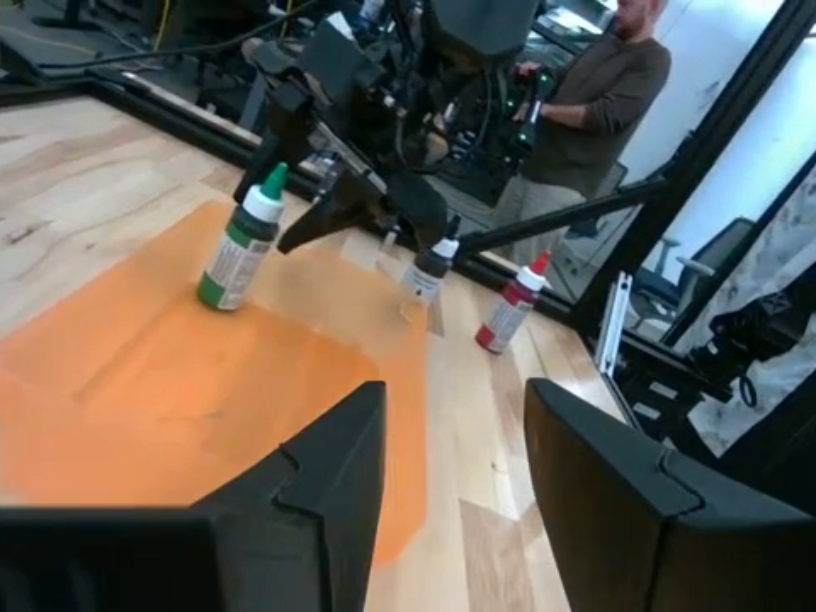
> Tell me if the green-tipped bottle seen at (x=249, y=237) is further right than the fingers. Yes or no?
no
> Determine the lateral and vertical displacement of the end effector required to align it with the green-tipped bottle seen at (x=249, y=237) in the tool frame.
The gripper should go 13 centimetres left and 3 centimetres down.
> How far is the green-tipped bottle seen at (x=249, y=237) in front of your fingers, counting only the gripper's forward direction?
The green-tipped bottle seen at (x=249, y=237): 30 centimetres.
